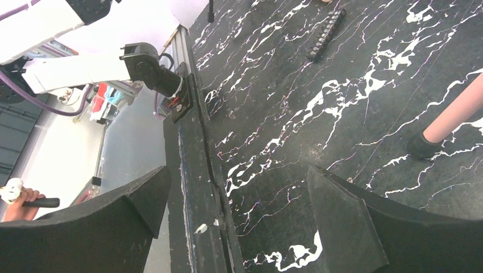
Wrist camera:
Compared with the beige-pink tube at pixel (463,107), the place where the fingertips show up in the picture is lower.
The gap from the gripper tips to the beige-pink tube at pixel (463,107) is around 15 centimeters.
